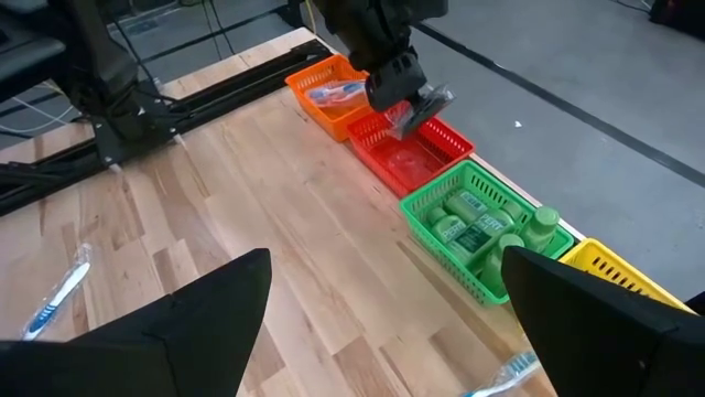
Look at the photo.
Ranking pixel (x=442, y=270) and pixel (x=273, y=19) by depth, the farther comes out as pixel (x=273, y=19).
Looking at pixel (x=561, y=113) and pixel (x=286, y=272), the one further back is pixel (x=561, y=113).
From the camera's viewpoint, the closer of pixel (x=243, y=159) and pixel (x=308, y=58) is pixel (x=243, y=159).
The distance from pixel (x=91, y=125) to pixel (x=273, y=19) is 239.0 centimeters.
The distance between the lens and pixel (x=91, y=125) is 61.9 centimeters.
